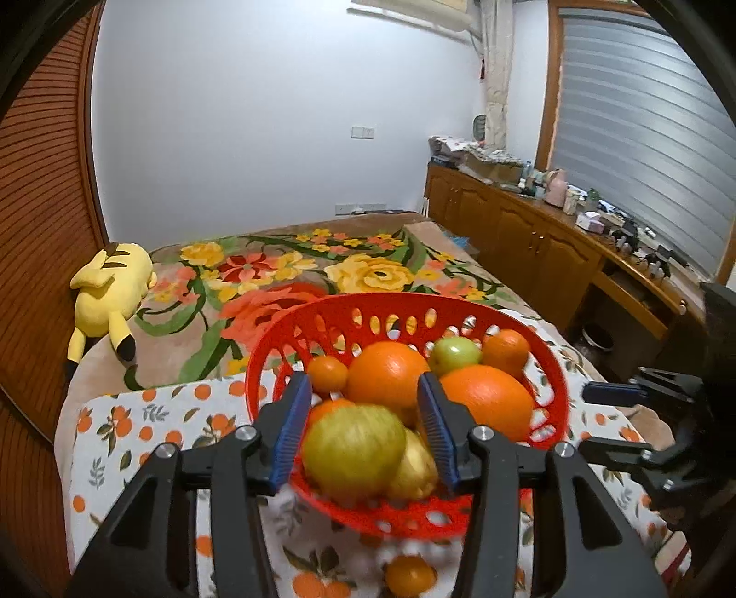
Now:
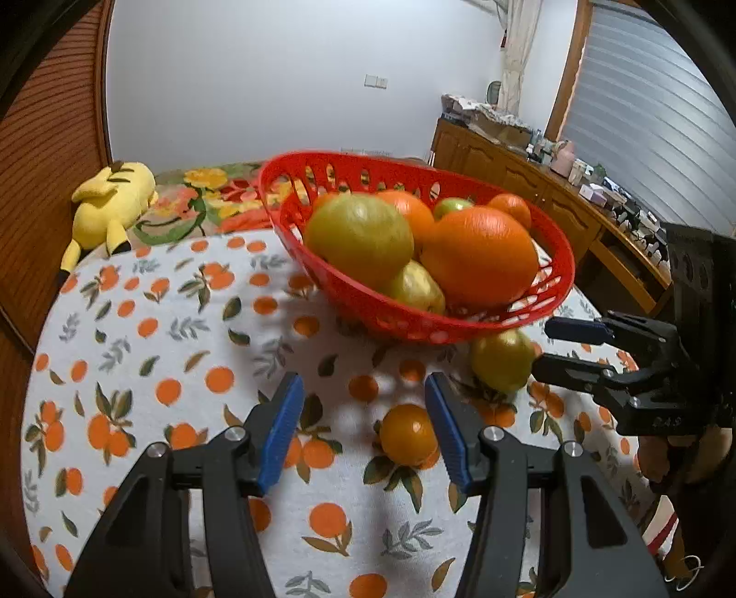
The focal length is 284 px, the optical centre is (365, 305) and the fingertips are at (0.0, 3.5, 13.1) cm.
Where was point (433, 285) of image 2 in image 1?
[428, 463]
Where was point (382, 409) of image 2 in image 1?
[387, 553]
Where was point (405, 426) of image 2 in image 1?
[406, 574]
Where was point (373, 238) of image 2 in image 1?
[367, 474]
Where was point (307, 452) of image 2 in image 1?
[330, 592]
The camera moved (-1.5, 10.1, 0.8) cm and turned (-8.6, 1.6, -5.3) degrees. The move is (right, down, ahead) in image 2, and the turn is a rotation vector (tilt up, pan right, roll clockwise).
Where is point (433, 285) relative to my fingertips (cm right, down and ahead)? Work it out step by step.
Match in image 1: (428, 463)
Lens distortion: too large to triangulate
Depth ≈ 18.4 cm
Right of the camera = (x − centre x) × depth ÷ focal length = (433 − 365) × 18.4 ÷ 284 = 4.4 cm
Down from the camera = (y − centre y) × depth ÷ focal length = (285 − 305) × 18.4 ÷ 284 = -1.3 cm
Offset = (right, down, depth) − fingertips = (4.4, -1.3, 18.4) − (0.0, 3.5, 13.1) = (4.4, -4.8, 5.3) cm
If I closed now, would that point be between the fingertips? no
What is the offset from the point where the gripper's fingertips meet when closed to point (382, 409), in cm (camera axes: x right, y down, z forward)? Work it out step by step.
Match in image 1: (387, 553)
Lens distortion: too large to triangulate
Depth ≈ 18.0 cm
Right of the camera ≈ 1.1 cm
Down from the camera ≈ 6.9 cm
Offset = (right, down, depth) − fingertips = (1.1, 6.9, 18.0) − (0.0, 3.5, 13.1) = (1.1, 3.4, 4.9) cm
If I closed now, would that point be between the fingertips? no
